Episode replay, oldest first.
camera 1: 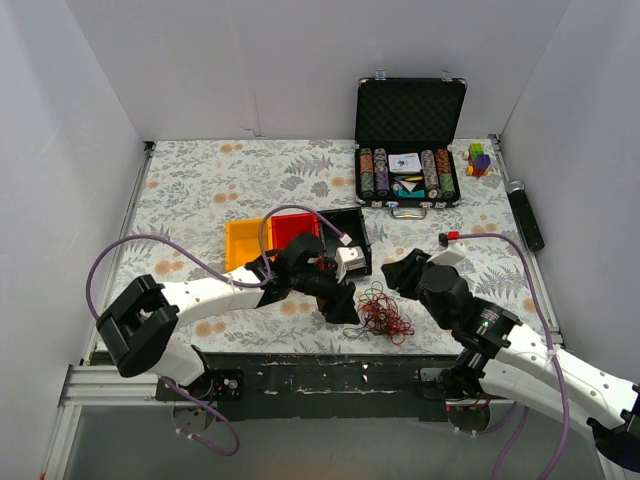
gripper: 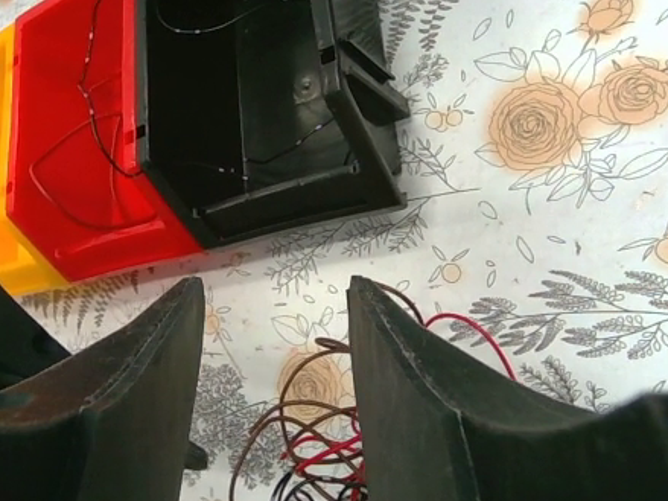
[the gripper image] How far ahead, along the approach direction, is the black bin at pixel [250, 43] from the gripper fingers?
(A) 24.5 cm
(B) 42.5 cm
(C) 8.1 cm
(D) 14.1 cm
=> (A) 24.5 cm
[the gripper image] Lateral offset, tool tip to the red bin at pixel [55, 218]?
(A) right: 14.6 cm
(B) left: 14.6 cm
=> (B) left: 14.6 cm
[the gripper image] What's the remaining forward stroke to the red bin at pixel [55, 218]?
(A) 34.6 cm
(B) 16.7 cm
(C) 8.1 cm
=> (B) 16.7 cm
